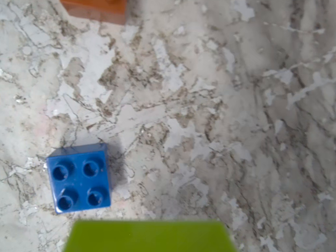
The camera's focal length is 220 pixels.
The scene depth at the blue brick at (x=78, y=177) is 11.4 cm.
Measured point to point, the spot at pixel (x=68, y=230) and the blue brick at (x=78, y=177) are 4.9 cm apart.
The spot at pixel (x=68, y=230) lies at roughly 13.6 cm from the camera.
In the depth comparison of the spot at pixel (x=316, y=39) and the spot at pixel (x=123, y=29), the closer one is the spot at pixel (x=123, y=29).
